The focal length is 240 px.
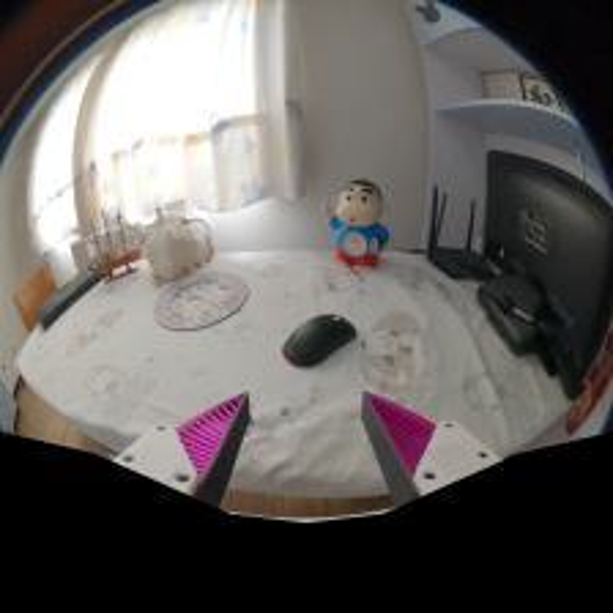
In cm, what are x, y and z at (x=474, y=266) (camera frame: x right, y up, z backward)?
(48.2, 11.1, -55.7)

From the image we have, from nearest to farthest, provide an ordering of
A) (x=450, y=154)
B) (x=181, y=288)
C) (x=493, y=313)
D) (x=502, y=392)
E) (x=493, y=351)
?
(x=502, y=392)
(x=493, y=351)
(x=493, y=313)
(x=181, y=288)
(x=450, y=154)

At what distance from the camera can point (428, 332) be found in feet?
1.300

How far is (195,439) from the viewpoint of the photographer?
0.294ft

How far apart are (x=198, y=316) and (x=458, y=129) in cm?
104.1

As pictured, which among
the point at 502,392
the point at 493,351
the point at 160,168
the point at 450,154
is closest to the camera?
the point at 502,392

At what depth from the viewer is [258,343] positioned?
0.382 meters

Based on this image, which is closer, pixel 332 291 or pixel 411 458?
pixel 411 458

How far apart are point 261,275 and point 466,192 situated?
2.716ft

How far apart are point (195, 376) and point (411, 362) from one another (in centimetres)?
33.2

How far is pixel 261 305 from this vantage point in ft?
1.542

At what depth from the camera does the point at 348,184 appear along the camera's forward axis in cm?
51.0

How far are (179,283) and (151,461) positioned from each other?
55.9 cm

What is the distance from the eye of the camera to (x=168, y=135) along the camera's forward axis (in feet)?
2.051

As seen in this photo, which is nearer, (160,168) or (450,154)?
(450,154)

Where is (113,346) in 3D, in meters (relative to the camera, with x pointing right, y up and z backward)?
(-0.383, -0.081, -0.350)

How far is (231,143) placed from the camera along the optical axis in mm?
590

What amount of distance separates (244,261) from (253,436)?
0.489 m

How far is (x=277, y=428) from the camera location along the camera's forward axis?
26.1 cm

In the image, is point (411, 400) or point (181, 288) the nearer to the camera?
point (411, 400)

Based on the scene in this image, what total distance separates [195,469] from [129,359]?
1.241 feet

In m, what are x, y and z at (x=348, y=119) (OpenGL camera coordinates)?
(0.149, 0.660, -0.644)

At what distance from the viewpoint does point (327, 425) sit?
264 mm
